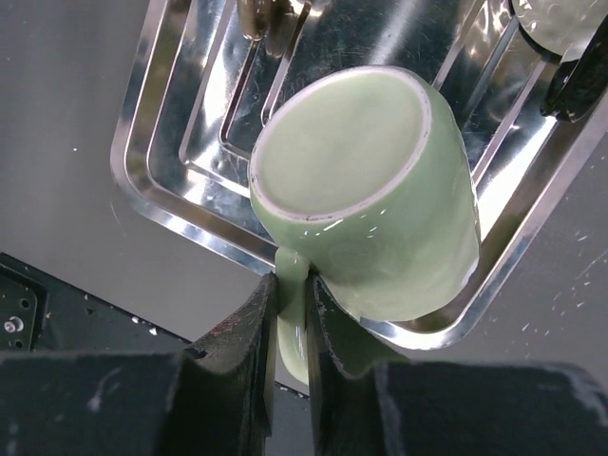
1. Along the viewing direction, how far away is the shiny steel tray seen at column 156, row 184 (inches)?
10.0 inches.
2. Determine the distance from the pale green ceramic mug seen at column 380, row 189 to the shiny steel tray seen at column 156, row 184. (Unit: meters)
0.187 meters.
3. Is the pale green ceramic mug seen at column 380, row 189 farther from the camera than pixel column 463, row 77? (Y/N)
N.
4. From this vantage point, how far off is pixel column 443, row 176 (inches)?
4.8 inches.
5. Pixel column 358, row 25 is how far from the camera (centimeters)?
20.7 centimeters.
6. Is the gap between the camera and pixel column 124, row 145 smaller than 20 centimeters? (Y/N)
N.
